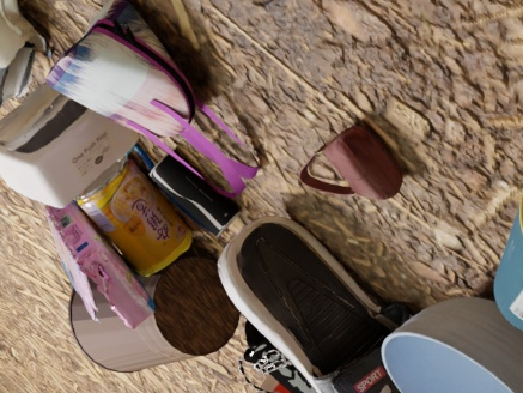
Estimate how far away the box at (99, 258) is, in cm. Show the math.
Edge pixels: (50, 207), (135, 328)
Actual span ≈ 14.5 cm
Span in pixels = √((135 − 50)² + (328 − 207)²) = 148 px
Focal length ≈ 1100 px
Depth = focal length × actual span / span in pixels = 1100 × 14.5 / 148 = 107.8 cm
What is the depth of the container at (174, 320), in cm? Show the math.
Edge pixels: (77, 344), (226, 293)
Actual span ≈ 16.6 cm
Span in pixels = √((226 − 77)² + (344 − 293)²) = 157 px
Depth = focal length × actual span / span in pixels = 1100 × 16.6 / 157 = 116.3 cm
